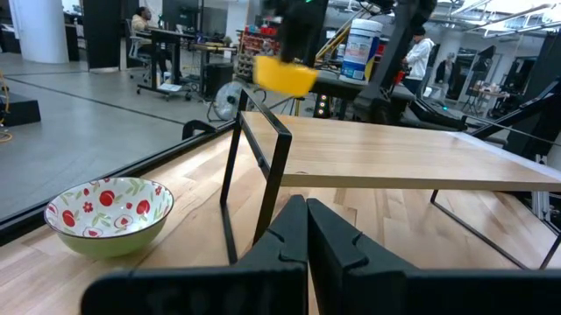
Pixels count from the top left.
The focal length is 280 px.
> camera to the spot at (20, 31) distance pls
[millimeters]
3372 millimeters.
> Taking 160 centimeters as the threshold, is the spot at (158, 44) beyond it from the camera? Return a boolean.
True
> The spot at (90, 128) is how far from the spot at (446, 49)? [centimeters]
371.1 centimeters.
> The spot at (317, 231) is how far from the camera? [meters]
0.080 meters.
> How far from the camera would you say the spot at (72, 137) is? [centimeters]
204.3 centimeters.
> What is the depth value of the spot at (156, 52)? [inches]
131.6 inches.
